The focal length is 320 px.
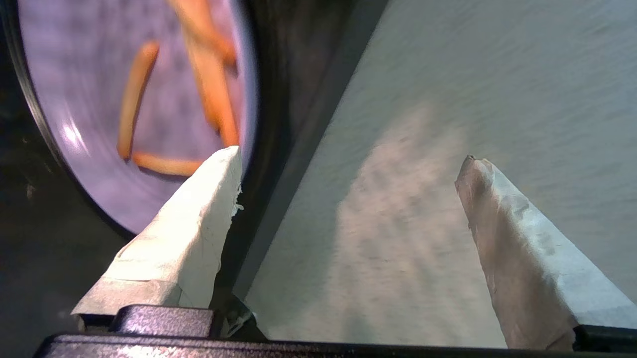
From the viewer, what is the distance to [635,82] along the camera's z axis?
0.407 feet

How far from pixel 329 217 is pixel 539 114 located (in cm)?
13.2

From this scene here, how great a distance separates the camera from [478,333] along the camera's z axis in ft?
0.620

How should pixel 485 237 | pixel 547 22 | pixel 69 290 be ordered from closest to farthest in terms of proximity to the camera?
pixel 485 237
pixel 547 22
pixel 69 290

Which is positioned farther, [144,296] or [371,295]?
[371,295]

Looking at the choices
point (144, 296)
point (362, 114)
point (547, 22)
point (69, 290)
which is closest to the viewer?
point (144, 296)

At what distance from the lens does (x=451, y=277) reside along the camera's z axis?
18.7 centimetres

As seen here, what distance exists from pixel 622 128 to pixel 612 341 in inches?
4.33

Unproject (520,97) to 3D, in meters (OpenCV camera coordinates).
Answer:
(0.092, -0.038, 0.145)

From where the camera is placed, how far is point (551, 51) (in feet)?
0.440

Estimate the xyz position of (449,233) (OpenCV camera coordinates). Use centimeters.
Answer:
(7.4, 3.0, 18.0)

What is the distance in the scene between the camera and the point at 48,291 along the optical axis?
0.866 ft

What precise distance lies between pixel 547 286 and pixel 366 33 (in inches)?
5.65

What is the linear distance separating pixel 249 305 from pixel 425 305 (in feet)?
0.557

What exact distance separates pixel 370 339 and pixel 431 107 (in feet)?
0.569

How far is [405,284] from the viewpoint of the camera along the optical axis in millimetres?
205

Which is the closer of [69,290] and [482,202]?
[482,202]

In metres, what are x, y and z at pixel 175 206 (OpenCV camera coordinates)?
(-0.041, 0.007, 0.090)

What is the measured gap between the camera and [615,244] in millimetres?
143

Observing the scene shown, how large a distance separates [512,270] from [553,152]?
0.288ft

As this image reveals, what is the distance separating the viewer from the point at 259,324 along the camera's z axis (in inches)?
11.89

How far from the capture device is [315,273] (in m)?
0.242

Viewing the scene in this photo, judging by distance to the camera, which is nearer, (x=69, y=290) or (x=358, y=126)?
(x=358, y=126)
